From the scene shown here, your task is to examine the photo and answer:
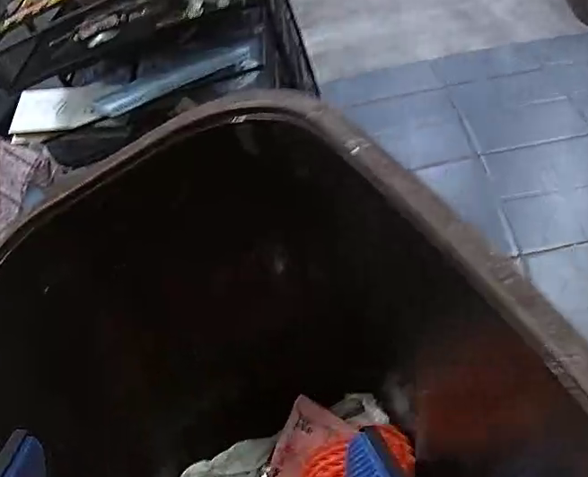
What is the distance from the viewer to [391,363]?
351 millimetres

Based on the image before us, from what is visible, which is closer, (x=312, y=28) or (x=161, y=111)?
(x=161, y=111)

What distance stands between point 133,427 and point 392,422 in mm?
192

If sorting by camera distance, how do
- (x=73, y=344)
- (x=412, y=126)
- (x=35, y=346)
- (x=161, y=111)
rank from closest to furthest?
(x=35, y=346)
(x=73, y=344)
(x=161, y=111)
(x=412, y=126)

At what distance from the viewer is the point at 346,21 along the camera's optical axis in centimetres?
203.5

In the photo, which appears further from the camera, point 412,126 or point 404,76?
point 404,76

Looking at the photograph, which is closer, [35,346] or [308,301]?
[35,346]

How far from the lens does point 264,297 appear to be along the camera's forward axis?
0.35m

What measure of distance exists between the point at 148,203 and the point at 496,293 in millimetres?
194

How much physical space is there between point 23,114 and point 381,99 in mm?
1010

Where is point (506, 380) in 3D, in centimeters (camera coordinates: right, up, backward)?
(7.6, -4.7, -17.9)

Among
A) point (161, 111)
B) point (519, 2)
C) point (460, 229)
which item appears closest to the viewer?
point (460, 229)

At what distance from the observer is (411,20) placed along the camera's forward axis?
6.280 feet

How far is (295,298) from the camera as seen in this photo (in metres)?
0.36

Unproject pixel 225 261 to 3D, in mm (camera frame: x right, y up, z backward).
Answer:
(-41, -14, -329)

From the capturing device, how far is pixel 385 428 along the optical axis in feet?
1.28

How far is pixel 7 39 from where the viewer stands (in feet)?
1.90

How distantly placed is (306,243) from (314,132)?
0.286 feet

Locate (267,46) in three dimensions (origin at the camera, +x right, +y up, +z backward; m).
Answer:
(-0.027, 0.257, -0.707)

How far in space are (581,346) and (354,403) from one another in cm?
29.8

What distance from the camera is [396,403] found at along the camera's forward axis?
387 millimetres

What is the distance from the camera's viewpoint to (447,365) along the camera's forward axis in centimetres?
23.6

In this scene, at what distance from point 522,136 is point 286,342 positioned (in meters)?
1.01
